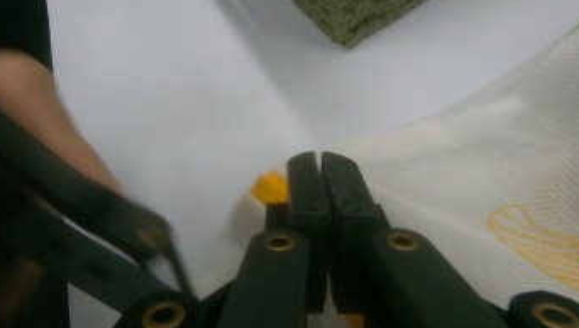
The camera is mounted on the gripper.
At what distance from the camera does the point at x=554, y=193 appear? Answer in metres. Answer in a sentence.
The point at x=554, y=193 appears at a camera distance of 0.126 meters.
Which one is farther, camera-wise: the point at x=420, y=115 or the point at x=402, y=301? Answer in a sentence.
Of the point at x=420, y=115 and the point at x=402, y=301, the more remote from the camera is the point at x=420, y=115.
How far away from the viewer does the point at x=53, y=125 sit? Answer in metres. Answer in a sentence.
Measured from the camera, the point at x=53, y=125 is 0.094 meters away.
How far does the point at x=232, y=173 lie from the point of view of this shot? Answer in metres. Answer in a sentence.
From the viewpoint of this photo, the point at x=232, y=173 is 0.171 meters away.
